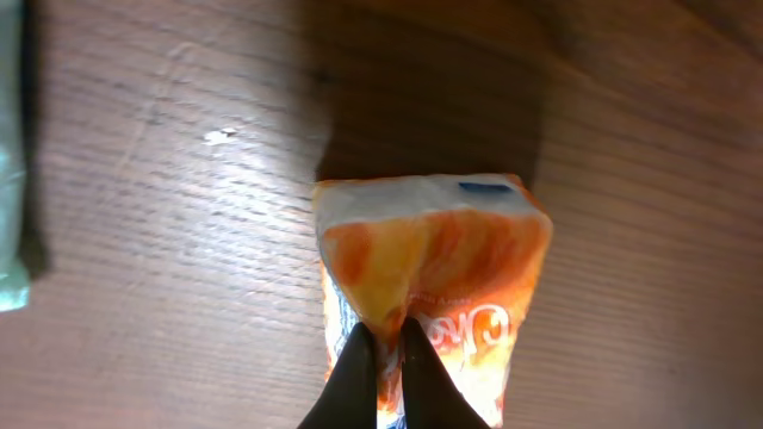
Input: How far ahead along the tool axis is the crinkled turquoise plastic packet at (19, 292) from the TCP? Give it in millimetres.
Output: Around 6 millimetres.
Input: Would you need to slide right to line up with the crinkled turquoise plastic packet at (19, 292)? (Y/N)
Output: N.
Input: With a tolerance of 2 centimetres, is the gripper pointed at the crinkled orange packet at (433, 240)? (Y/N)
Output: N.
